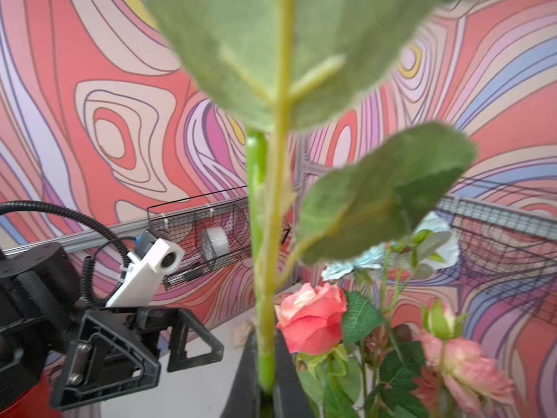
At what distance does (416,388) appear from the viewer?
0.23m

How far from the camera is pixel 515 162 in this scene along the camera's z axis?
0.49 metres

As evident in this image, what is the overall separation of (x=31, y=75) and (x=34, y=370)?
0.48m

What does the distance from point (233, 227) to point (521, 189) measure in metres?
0.68

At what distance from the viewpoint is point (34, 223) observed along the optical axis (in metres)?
0.46

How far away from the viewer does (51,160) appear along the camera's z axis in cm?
45.1

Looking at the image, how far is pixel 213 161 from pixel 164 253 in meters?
0.46

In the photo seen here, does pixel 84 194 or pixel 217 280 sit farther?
pixel 217 280

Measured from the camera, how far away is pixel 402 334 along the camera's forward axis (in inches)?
9.56

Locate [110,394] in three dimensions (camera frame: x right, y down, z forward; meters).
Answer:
(-0.131, 0.135, 0.171)

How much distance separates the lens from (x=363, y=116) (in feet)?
2.28

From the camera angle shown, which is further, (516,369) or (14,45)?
(516,369)

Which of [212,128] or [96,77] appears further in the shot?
[212,128]

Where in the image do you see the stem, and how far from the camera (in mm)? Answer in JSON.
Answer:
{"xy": [264, 289], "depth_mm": 72}

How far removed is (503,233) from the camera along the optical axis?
516 mm

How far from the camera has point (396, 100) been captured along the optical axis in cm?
62.1

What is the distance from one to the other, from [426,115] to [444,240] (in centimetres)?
44.4

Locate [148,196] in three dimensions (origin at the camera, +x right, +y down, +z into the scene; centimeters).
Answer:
(-34.3, -3.0, 58.8)
